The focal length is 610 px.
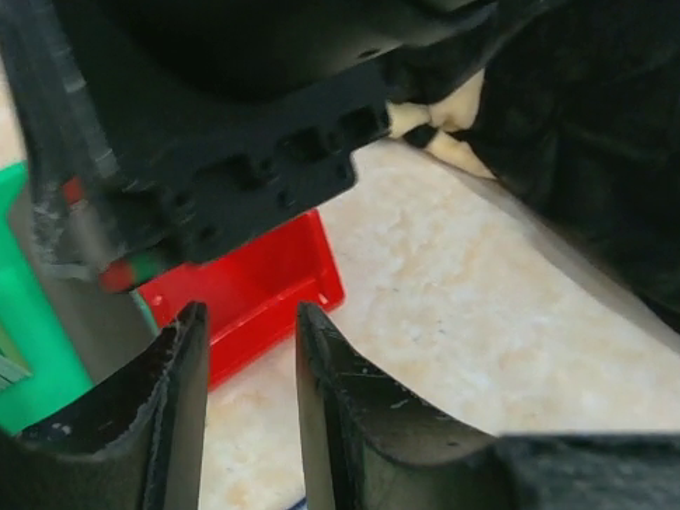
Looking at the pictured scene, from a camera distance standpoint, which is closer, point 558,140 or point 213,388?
point 213,388

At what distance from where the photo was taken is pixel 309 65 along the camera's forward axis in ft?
0.28

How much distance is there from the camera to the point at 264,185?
104 millimetres

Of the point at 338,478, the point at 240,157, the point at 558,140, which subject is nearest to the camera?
the point at 338,478

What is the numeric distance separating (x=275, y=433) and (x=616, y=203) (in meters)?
0.29

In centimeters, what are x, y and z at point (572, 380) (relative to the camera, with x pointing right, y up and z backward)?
(15.1, -8.3, -42.7)

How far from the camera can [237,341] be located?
34.8 centimetres

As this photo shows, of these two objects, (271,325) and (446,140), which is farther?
(446,140)

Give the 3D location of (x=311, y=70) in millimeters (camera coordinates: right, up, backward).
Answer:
(-4, 26, -85)

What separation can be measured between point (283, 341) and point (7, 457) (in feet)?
1.21

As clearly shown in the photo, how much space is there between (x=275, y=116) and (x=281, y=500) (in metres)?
0.29

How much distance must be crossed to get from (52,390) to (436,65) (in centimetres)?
36.5

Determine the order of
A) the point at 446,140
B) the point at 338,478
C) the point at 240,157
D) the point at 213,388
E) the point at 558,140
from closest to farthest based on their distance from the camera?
the point at 338,478 < the point at 240,157 < the point at 213,388 < the point at 558,140 < the point at 446,140

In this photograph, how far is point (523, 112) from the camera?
18.97 inches

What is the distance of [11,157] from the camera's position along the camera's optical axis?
45.9 cm

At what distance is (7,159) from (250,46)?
18.12 inches

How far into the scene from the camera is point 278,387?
382 mm

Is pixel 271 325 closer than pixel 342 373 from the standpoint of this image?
No

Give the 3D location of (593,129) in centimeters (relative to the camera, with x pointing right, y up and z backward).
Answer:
(17.7, 8.9, -45.4)

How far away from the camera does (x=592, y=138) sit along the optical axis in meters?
0.46

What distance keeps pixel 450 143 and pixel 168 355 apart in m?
0.46

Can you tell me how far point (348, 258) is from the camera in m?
0.46

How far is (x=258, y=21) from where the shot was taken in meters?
0.07
